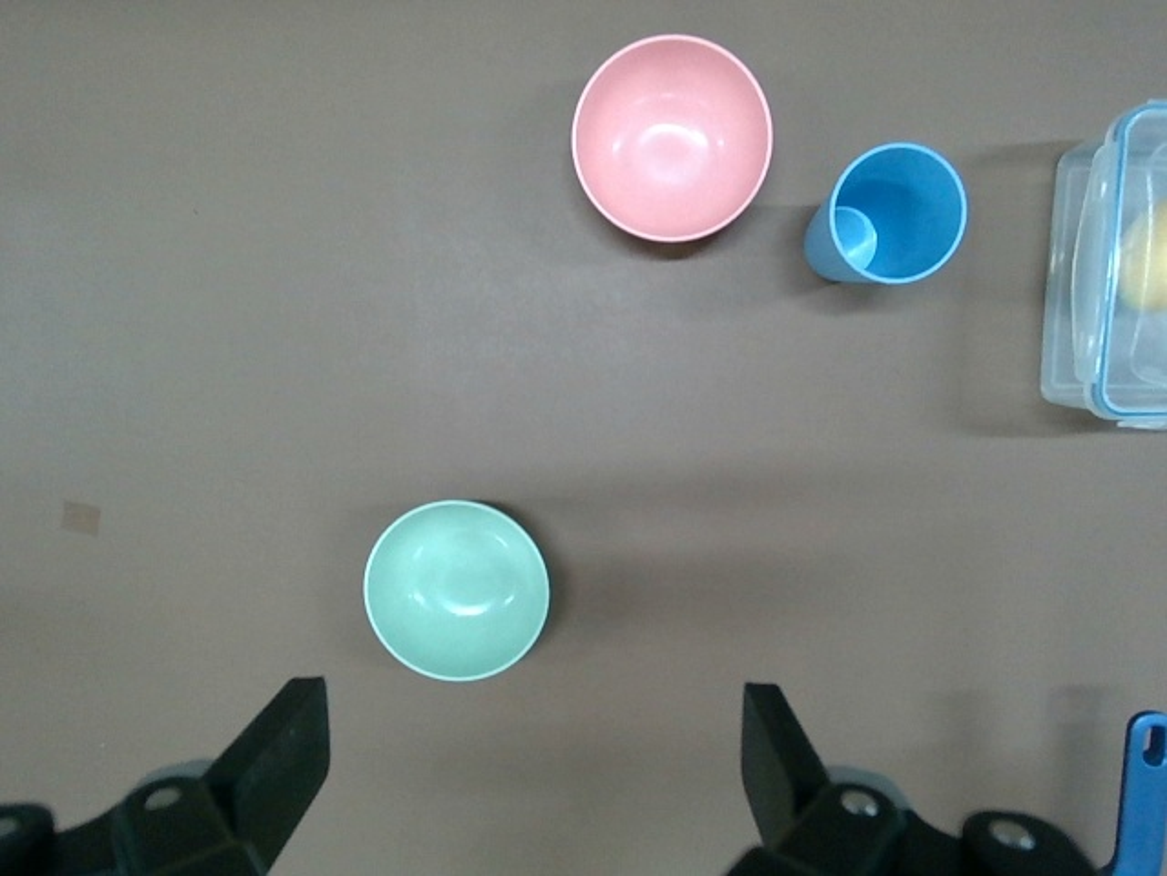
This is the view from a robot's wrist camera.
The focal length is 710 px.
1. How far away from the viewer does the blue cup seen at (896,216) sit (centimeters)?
Depth: 49.9cm.
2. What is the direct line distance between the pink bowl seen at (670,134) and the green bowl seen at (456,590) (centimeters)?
Roughly 38.3cm in a straight line.
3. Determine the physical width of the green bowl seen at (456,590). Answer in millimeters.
Maybe 137mm.
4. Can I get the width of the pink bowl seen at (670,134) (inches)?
5.5in wide.
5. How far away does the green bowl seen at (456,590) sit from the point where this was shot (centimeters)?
Approximately 55.8cm.
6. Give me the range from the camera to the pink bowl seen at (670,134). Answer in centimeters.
Somewhere near 51.8cm.
